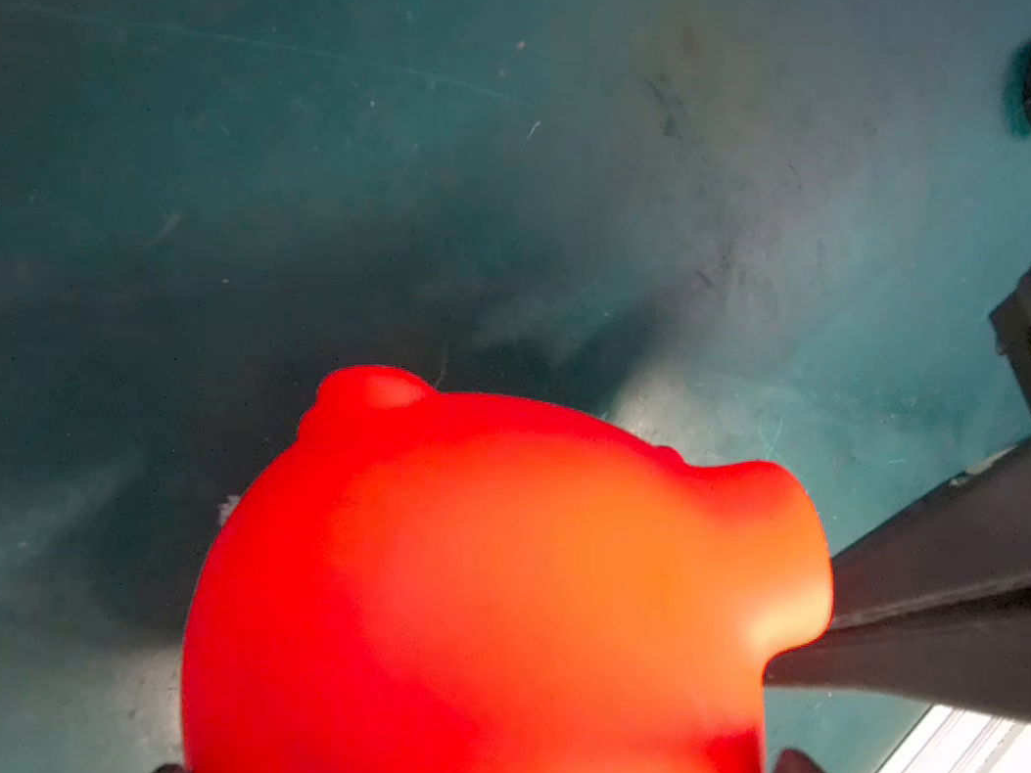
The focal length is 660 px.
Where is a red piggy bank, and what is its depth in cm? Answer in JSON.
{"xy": [497, 606], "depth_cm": 8.9}
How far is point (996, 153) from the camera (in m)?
0.24
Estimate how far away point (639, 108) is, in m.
0.17
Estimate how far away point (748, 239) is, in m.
0.20
